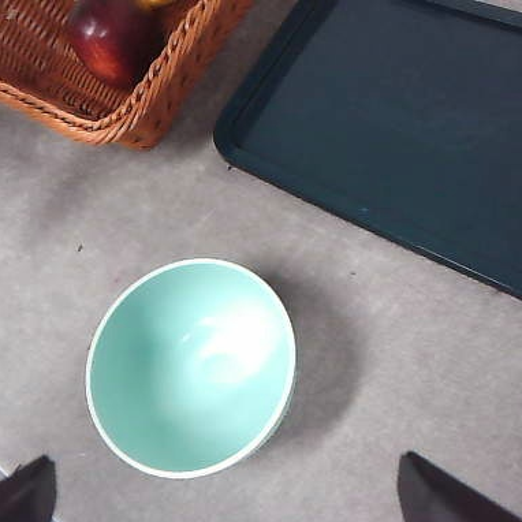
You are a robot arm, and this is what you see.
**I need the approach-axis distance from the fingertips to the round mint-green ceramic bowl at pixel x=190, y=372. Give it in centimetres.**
24

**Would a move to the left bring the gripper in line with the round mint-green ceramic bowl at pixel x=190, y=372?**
Yes.

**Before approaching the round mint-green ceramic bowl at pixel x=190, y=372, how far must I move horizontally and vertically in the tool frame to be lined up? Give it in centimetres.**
2 to the left, 9 down

